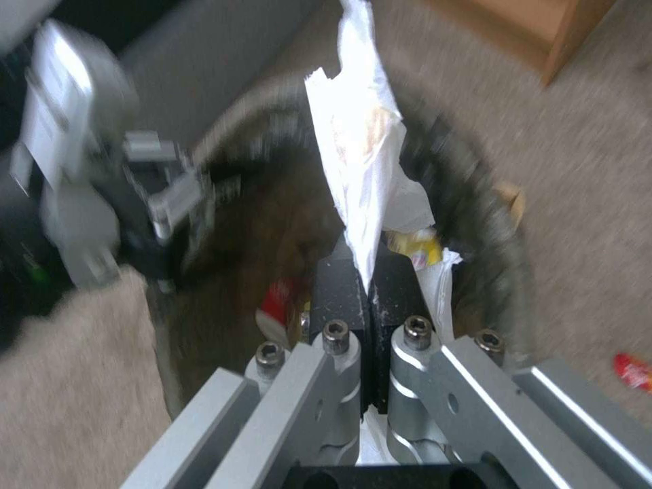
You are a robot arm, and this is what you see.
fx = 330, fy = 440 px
- Find a tiny red wrapper. Give the pixel, then the depth in millimetres.
- x=633, y=371, 393 mm
- How far does pixel x=605, y=236 lie from the point of view of this shot? Report lengths in millimetres.
- The camera depth at pixel x=605, y=236 is 476 mm.
- What is the distance between the camera and pixel x=95, y=115? Report lengths in millimetres.
- In this image, the depth of pixel x=95, y=115 is roughly 181 mm.
- At which pixel can you see a crumpled white tissue, and how far away, in millimetres?
- x=364, y=169, 122 mm
